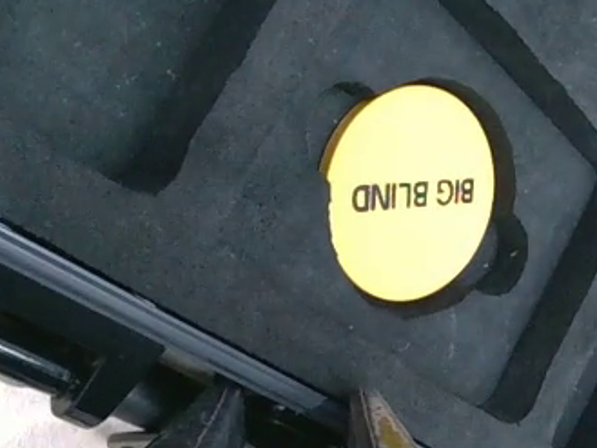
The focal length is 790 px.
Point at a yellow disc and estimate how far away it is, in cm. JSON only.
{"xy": [407, 164], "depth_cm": 16.8}
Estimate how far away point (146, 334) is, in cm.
13.0
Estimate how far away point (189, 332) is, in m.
0.133
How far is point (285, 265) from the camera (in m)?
0.156
